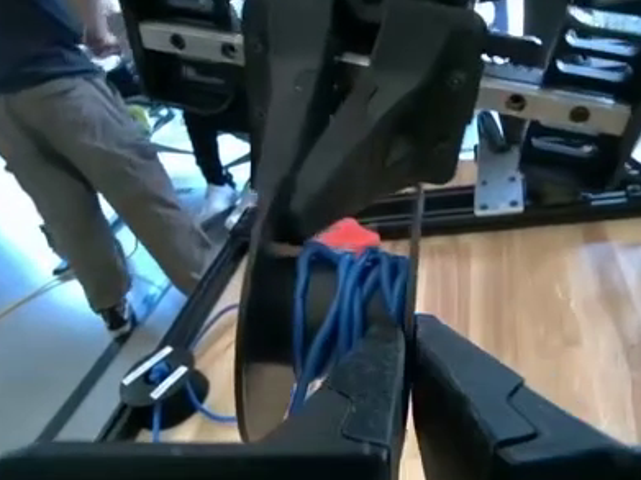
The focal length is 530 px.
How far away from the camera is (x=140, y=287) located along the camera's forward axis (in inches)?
102.16

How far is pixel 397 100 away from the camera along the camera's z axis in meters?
0.154

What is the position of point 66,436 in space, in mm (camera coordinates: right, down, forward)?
(-865, 672, 1820)

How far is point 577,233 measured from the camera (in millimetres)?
523

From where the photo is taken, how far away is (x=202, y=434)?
17.21 inches

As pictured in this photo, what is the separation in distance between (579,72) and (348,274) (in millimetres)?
115

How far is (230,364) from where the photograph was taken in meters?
0.503

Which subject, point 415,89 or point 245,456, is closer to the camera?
point 245,456

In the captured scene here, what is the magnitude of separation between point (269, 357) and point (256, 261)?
0.023 meters

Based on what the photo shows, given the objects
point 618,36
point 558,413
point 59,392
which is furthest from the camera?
point 59,392

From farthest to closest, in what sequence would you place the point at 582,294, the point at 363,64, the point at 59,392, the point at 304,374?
1. the point at 59,392
2. the point at 582,294
3. the point at 363,64
4. the point at 304,374

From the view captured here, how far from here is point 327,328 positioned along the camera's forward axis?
123 millimetres

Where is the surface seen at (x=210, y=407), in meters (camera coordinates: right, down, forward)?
(-0.095, 0.146, 0.462)

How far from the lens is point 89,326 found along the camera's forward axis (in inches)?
94.52

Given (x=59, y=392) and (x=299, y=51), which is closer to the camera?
(x=299, y=51)

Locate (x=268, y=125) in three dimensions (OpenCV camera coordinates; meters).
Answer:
(-0.014, -0.031, 0.148)

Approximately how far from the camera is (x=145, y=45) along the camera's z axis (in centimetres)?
20.8

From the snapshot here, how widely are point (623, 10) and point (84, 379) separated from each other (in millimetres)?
2078

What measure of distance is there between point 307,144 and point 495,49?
0.079 metres

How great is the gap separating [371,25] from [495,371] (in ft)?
0.464

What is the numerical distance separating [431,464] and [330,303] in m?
0.048

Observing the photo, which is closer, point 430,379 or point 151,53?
point 430,379

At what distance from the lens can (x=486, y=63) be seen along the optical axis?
183mm
